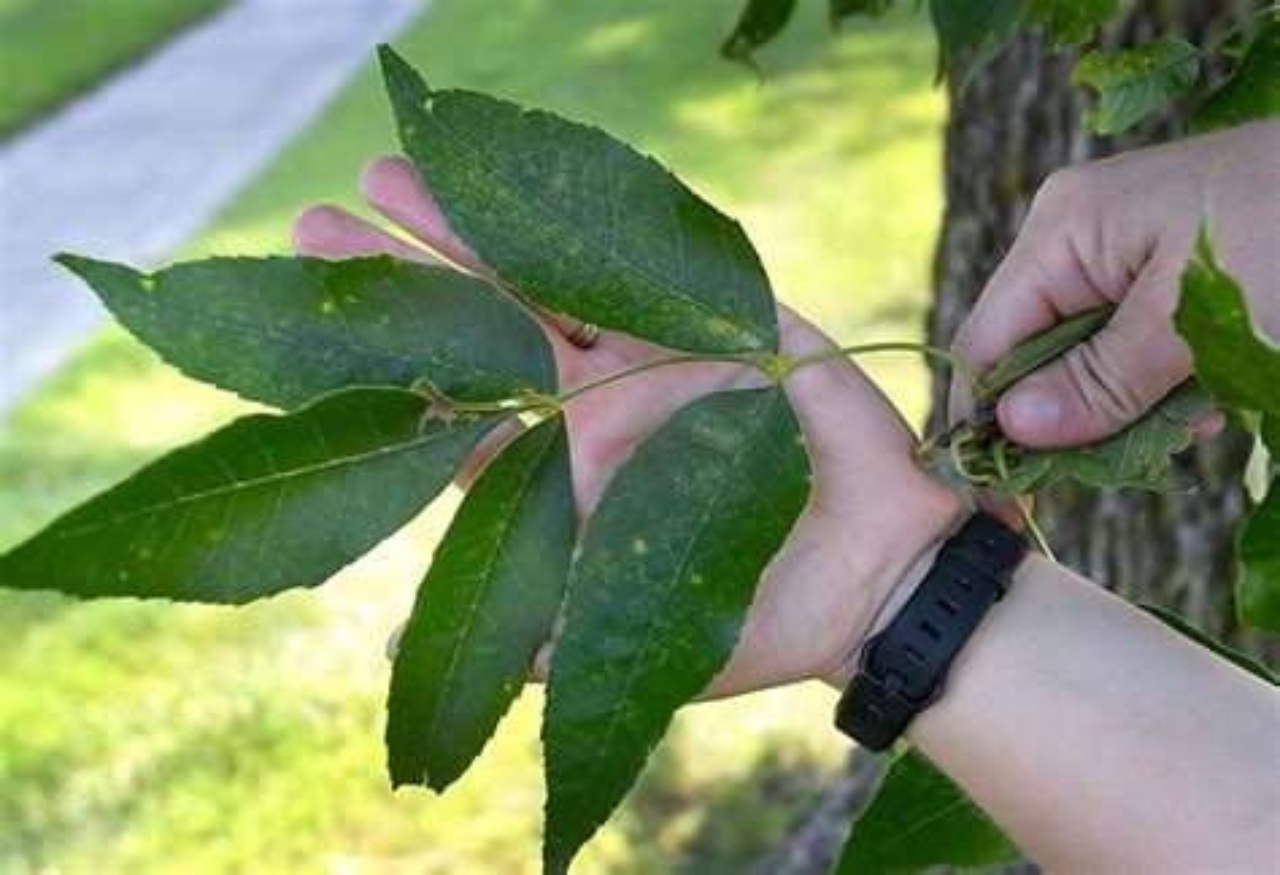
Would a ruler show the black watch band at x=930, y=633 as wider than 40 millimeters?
nope
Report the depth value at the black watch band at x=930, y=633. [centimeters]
~74.5 centimeters
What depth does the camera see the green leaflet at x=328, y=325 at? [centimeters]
~66.3 centimeters
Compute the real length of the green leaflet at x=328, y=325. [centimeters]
~11.5 centimeters
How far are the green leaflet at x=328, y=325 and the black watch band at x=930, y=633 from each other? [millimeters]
~187 millimeters
